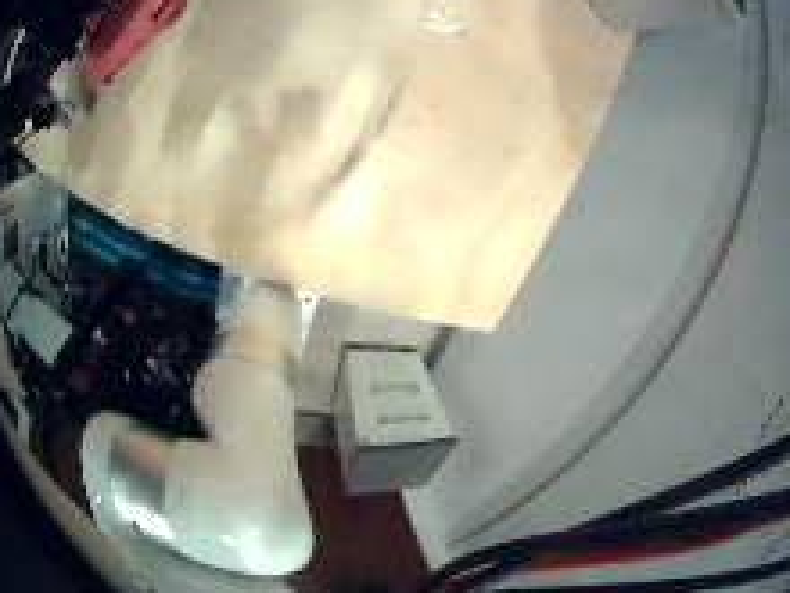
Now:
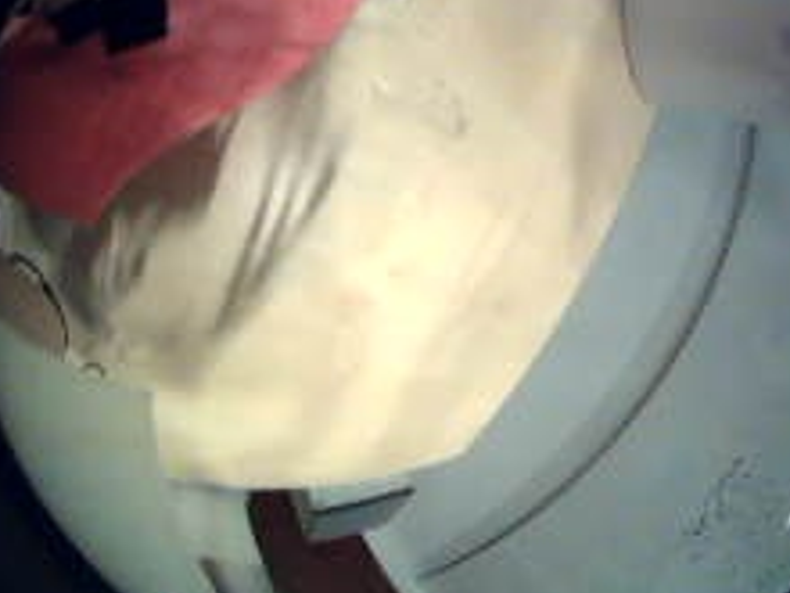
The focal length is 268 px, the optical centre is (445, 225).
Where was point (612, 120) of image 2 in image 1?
[582, 46]
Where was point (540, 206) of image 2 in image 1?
[526, 92]
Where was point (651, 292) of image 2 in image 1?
[680, 235]
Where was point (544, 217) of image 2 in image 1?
[530, 100]
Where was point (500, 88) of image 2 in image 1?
[486, 21]
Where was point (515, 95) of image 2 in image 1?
[496, 25]
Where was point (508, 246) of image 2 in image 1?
[504, 113]
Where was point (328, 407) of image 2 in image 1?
[386, 204]
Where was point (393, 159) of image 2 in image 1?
[432, 50]
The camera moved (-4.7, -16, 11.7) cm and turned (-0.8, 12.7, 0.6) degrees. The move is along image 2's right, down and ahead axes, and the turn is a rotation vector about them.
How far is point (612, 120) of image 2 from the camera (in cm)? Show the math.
Match in image 1: (582, 46)
Lens distortion: too large to triangulate
Depth by eye: about 23.4 cm
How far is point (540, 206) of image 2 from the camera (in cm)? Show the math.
Match in image 1: (526, 92)
Lens distortion: too large to triangulate
Depth by eye: about 21.1 cm
